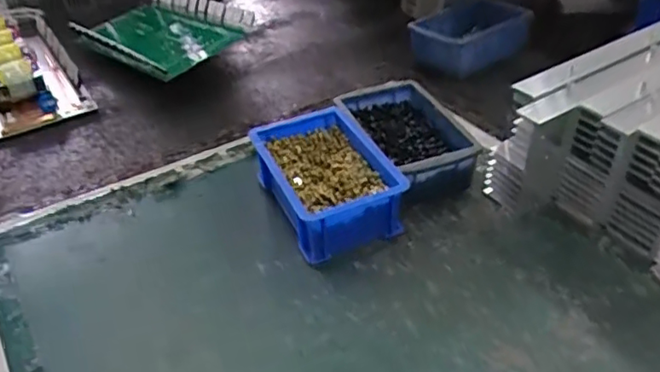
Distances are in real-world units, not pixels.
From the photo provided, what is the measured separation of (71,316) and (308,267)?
18.9 centimetres

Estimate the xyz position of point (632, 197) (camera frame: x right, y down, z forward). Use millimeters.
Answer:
(247, 9, 473)

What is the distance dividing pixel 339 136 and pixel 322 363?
0.231 meters

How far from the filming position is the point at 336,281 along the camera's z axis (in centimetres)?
48.2

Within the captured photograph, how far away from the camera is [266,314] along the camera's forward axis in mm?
451

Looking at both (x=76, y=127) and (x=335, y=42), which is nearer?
(x=76, y=127)

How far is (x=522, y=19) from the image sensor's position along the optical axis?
0.725 meters

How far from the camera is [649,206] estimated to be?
466mm

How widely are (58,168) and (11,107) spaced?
0.119 m

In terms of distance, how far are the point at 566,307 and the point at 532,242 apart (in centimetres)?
7.0

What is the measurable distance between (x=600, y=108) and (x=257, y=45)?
0.487m

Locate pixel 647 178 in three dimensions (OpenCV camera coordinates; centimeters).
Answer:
(24.8, -0.6, 45.3)

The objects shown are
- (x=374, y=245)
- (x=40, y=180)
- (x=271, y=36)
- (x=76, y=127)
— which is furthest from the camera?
(x=271, y=36)

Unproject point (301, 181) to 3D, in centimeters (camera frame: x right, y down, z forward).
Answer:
(-2.6, -0.4, 52.2)

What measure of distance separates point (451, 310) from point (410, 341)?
0.044 m

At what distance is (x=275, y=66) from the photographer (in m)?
0.742

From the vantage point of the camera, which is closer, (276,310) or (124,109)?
(276,310)

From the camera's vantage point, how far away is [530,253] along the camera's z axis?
0.484m

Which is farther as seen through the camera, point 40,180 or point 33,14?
point 33,14

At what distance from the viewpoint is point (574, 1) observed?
0.893 m

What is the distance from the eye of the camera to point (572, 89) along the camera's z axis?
501 millimetres

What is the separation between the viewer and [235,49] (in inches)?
31.44

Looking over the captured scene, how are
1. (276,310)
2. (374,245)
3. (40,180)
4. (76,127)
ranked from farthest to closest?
(76,127) > (40,180) > (374,245) > (276,310)
